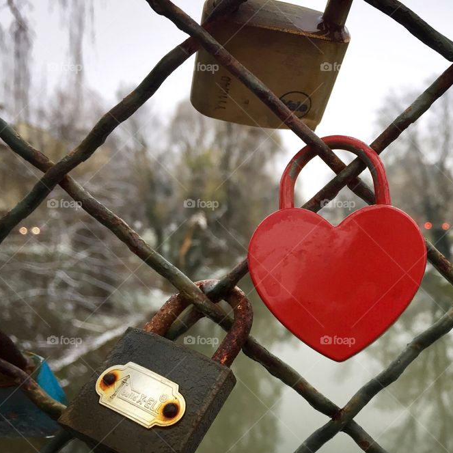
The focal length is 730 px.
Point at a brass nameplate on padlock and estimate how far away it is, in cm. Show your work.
Location: (141, 395)
Endpoints: (97, 378), (184, 412)
Size in the image = √((184 − 97)² + (412 − 378)²) = 93 px
Real size ≈ 2.5 cm
Depth = focal length × real size ÷ size in the image = 730 × 2.5 ÷ 93 = 19.6 cm
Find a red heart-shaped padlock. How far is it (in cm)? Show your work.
Location: (337, 264)
Endpoints: (333, 359), (344, 137)
Size in the image = √((344 − 333)² + (359 − 137)²) = 222 px
Real size ≈ 6.2 cm
Depth = focal length × real size ÷ size in the image = 730 × 6.2 ÷ 222 = 20.4 cm
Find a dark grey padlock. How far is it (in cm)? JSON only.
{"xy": [156, 394], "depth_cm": 19.8}
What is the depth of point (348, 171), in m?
0.214
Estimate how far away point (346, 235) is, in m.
0.207
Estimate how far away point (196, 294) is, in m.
0.217
